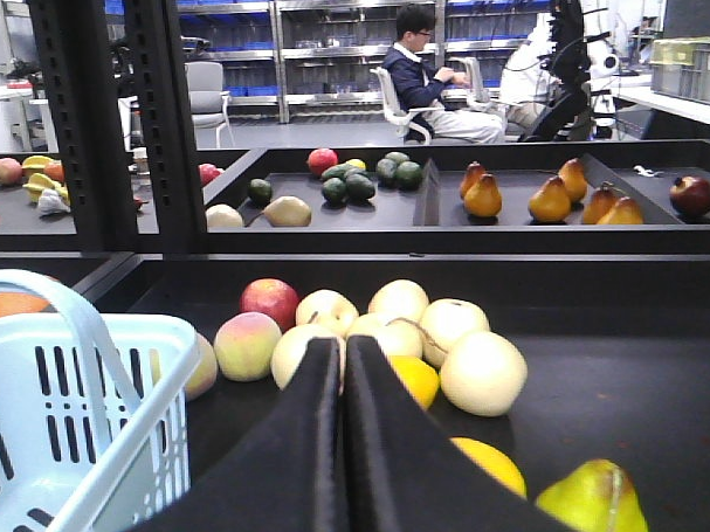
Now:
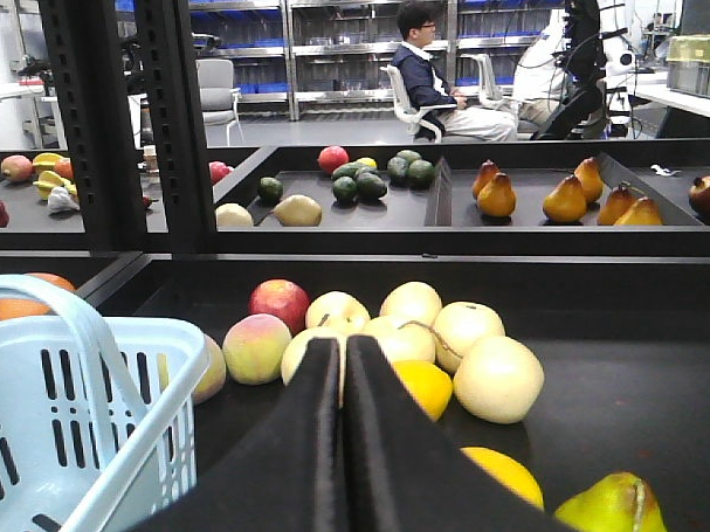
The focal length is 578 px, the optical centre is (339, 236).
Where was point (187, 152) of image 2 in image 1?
[178, 154]
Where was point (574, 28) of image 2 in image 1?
[559, 32]
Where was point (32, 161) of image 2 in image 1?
[21, 164]
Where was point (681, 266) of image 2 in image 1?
[660, 263]
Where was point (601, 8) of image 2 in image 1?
[585, 12]
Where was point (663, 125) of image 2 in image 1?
[648, 127]
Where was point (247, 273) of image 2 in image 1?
[237, 272]
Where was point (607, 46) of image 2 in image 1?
[591, 49]
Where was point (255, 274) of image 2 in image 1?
[246, 273]
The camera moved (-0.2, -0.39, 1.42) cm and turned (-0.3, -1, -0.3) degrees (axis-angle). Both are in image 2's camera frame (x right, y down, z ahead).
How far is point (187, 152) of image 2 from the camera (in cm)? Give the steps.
Match in image 1: (178, 154)
Lens distortion: small
Without the rotation = (178, 154) rotated by (0.3, 1, 0.3) degrees = (189, 150)
Shift in x = 189 - 187 = 2 px, too small to triangulate
Depth ≈ 81.6 cm
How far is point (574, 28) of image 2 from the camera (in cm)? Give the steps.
Match in image 1: (559, 32)
Lens distortion: small
Without the rotation = (559, 32) rotated by (0.3, 1, 0.3) degrees = (572, 28)
Shift in x = 572 - 574 = -2 px, too small to triangulate
Depth ≈ 224.9 cm
